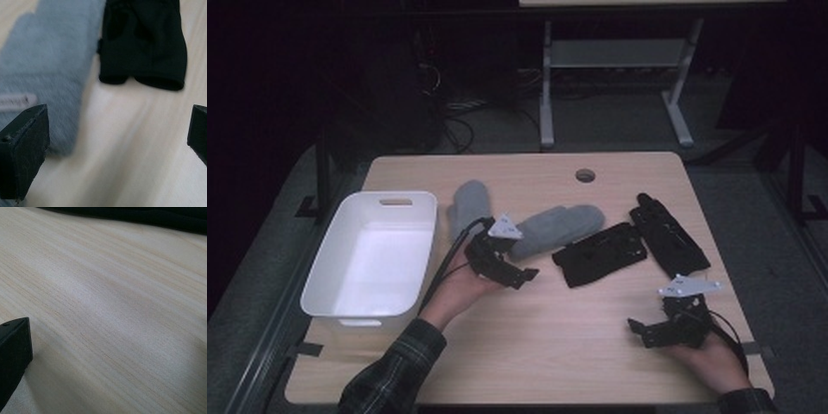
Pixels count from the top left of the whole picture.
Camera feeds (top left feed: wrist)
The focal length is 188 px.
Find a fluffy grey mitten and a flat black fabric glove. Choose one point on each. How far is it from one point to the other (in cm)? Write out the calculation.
Fluffy grey mitten: at (45, 68), depth ≈ 19.7 cm
Flat black fabric glove: at (141, 41), depth ≈ 19.8 cm
Gap across the image ≈ 10.6 cm
Depth gap = 19.8 − 19.7 = 0.1 cm
Total distance = √(gap across the image² + depth gap²) = √(10.6² + 0.1²) = 10.6 cm
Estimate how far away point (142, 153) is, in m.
0.160
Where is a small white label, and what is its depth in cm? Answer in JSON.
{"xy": [13, 102], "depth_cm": 17.9}
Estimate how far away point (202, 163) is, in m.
0.156
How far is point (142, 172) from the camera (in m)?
0.152
